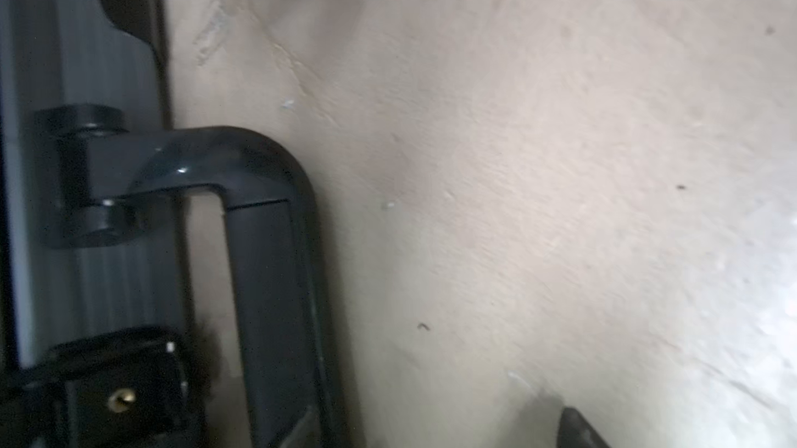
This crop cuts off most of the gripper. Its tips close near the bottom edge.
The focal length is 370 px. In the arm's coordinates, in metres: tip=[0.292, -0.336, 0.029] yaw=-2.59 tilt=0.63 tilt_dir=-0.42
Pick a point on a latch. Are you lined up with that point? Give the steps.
Latch: at (116, 397)
Where the gripper would land if it went straight down: (458, 402)
Gap right in the picture ≈ -0.091 m
Gap up in the picture ≈ 0.002 m
Picture right, in the arm's axes = (cos(yaw), sin(yaw)) = (cos(-2.59), sin(-2.59)) = (-0.852, -0.524)
Picture up, in the arm's axes = (-sin(yaw), cos(yaw)) = (0.524, -0.852)
Move = gap right · picture right + gap up · picture up = -0.091 · (-0.852, -0.524) + 0.002 · (0.524, -0.852) = (0.079, 0.046) m
Target = tip + move = (0.292, -0.336) + (0.079, 0.046) = (0.371, -0.290) m
Distance to move = √(0.079² + 0.046²) = 0.091 m
Lined up (within 0.02 m)? 0.091 ≥ 0.02, so no
